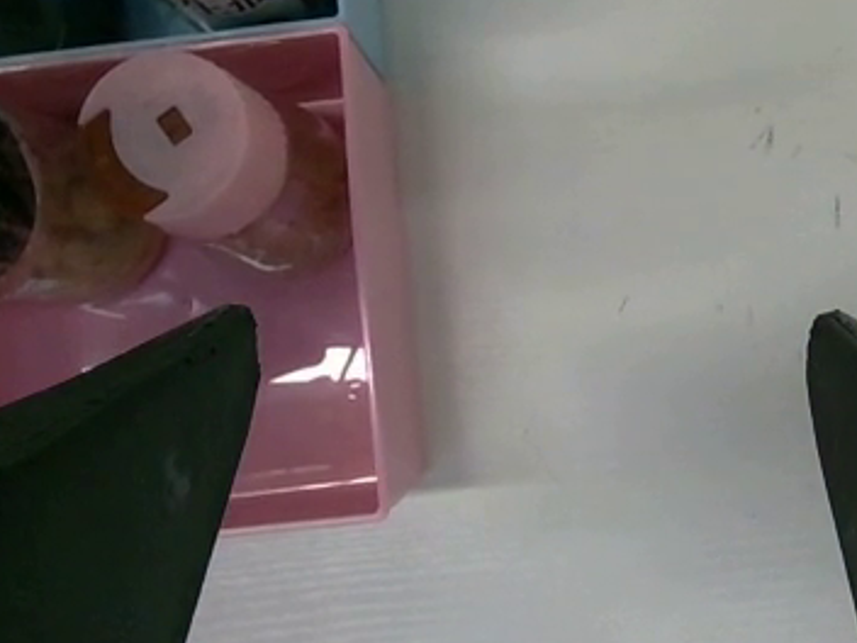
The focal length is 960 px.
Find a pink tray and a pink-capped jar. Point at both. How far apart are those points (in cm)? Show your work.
Pink tray: pixel (334, 449), depth: about 34.4 cm
Pink-capped jar: pixel (232, 169), depth: about 24.9 cm
Gap in the image plane: about 9.7 cm
Depth gap = 34.4 - 24.9 = 9.5 cm
Straight-line distance = sqrt(gap in the image plane^2 + depth gap^2) = sqrt(9.7^2 + 9.5^2) = 13.6 cm
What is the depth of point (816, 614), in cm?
33.7
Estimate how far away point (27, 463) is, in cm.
8.8
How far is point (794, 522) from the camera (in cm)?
34.2
